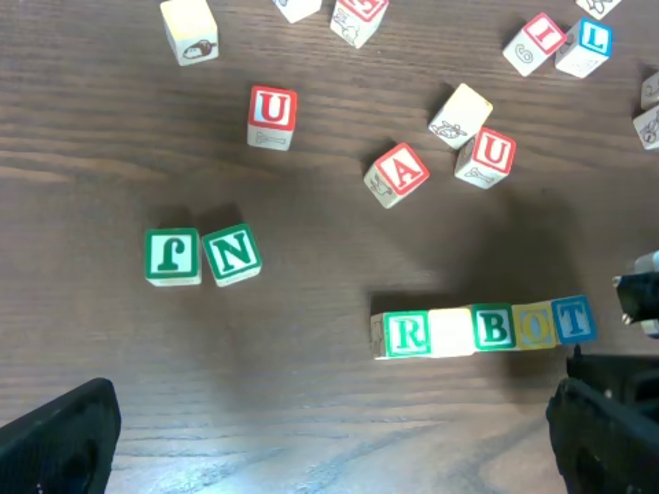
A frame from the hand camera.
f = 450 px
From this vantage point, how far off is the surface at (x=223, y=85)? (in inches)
About 12.8 in
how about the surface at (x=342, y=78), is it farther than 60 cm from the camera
Nope
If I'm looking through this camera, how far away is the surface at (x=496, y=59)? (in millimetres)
About 376 mm
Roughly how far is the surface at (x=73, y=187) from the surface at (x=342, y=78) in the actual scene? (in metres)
About 0.206 m
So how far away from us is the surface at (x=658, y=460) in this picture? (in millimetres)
About 64 mm
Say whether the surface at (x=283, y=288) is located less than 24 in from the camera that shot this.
Yep
